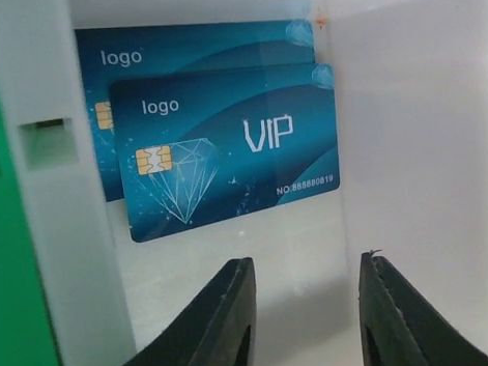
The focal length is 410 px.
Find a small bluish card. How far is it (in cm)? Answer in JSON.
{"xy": [217, 145], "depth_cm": 14.5}
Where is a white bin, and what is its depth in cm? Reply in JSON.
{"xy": [412, 7], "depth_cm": 13.0}
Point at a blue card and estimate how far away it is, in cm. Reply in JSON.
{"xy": [113, 54], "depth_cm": 12.5}
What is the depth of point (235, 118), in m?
0.148
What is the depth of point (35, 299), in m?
0.060
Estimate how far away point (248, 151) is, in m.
0.152
